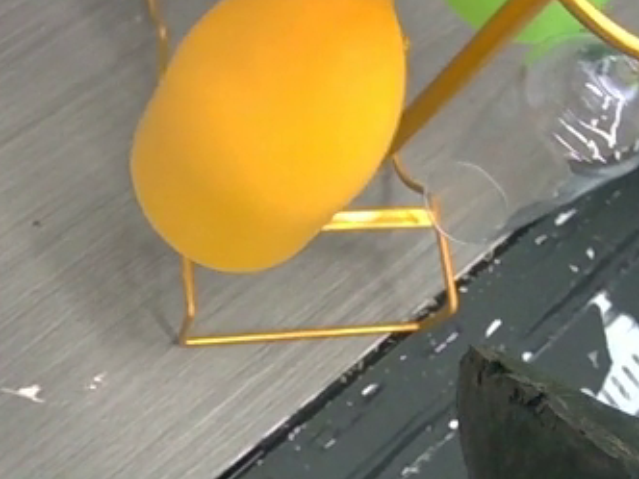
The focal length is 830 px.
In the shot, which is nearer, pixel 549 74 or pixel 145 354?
pixel 549 74

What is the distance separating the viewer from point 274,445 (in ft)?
1.55

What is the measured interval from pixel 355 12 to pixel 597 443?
16.8cm

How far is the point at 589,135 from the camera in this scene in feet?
1.06

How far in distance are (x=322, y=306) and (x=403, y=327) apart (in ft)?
0.17

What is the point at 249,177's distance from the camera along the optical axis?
26.8cm

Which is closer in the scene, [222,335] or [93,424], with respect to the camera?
[93,424]

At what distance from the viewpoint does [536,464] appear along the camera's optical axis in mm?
116

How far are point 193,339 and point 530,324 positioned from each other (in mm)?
212

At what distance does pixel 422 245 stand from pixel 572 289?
10.3cm

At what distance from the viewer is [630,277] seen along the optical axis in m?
0.56

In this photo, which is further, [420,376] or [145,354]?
[420,376]

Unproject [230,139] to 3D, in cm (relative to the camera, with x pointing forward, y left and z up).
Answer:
(26.2, 2.9, 3.2)

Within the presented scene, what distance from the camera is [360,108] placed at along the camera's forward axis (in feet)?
0.84

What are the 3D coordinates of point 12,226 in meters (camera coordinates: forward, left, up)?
(0.460, 0.176, 0.008)

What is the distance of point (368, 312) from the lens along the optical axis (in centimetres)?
50.8

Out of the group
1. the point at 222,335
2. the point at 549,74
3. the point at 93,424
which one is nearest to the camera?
the point at 549,74

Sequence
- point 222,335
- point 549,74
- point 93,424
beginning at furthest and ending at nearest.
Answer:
point 222,335, point 93,424, point 549,74

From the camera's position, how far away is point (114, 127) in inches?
19.42

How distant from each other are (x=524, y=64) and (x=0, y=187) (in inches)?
11.68

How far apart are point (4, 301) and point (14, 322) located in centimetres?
1.3

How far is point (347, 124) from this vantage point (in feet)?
0.84

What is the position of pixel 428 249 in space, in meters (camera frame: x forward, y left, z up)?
(0.530, -0.066, -0.006)
